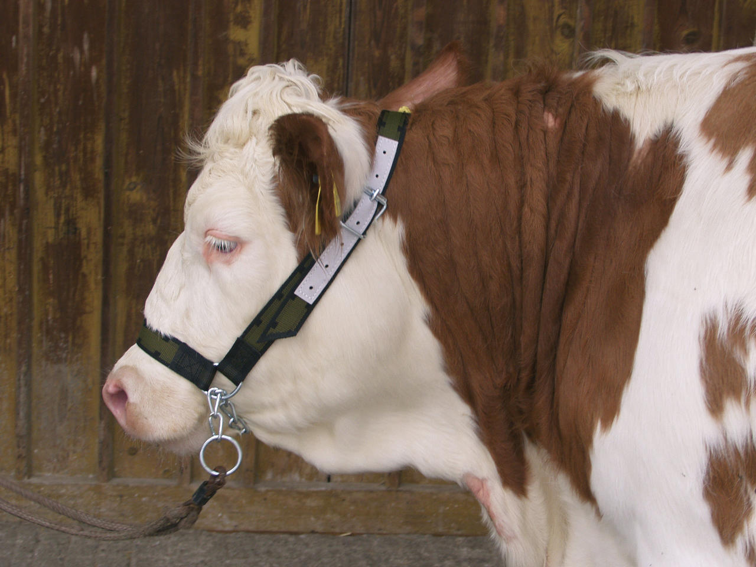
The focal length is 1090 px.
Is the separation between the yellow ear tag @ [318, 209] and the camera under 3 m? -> yes
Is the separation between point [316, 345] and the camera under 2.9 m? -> yes
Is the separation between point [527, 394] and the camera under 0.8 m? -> no
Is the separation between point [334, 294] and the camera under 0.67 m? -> no
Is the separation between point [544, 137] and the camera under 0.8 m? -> no
